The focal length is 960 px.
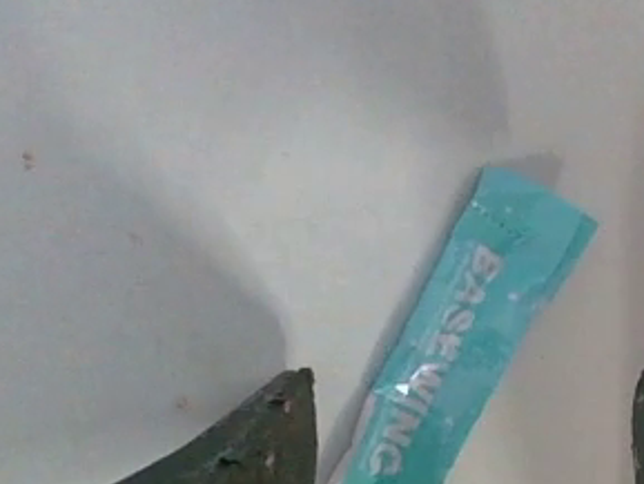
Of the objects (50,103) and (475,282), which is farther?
(475,282)

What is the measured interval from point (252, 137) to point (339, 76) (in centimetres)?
1.7

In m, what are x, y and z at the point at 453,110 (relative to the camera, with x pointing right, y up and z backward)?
(0.022, 0.022, -0.160)

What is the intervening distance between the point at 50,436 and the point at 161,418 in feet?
0.05

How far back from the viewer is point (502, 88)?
16.4 centimetres

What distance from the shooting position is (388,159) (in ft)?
0.51

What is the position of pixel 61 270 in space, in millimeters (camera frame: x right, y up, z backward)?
(-33, -4, -132)

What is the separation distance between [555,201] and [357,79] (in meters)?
0.04

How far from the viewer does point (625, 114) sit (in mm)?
181

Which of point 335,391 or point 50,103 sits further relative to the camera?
point 335,391

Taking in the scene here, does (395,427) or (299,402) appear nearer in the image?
(299,402)

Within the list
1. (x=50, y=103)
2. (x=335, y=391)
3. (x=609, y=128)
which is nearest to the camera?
(x=50, y=103)

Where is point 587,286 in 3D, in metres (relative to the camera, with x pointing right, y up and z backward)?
(0.052, -0.009, -0.183)

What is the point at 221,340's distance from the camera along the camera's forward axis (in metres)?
0.14

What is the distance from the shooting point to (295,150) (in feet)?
0.48

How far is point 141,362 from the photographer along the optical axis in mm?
140

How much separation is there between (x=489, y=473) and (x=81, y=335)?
0.270 feet

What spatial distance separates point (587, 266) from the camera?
18.2cm

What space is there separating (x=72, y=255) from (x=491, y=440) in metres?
0.09

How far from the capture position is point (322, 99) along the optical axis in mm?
147

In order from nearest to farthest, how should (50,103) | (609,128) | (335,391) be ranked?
(50,103) < (335,391) < (609,128)

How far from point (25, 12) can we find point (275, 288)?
0.05m

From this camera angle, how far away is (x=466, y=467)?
0.17 metres
